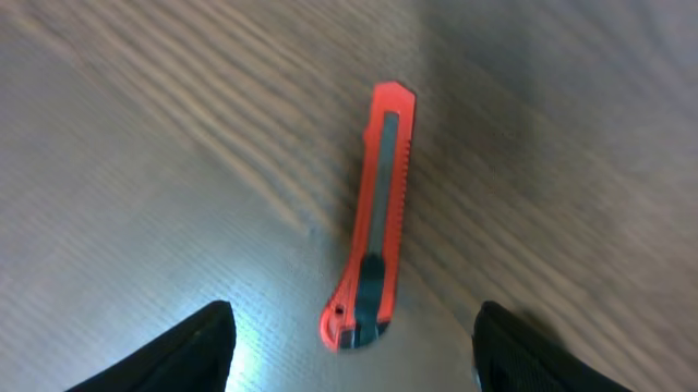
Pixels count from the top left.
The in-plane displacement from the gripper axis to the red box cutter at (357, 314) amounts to 0.1 inches right and 2.4 inches down.
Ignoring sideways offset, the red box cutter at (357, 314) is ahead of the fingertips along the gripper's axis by 2.6 inches.
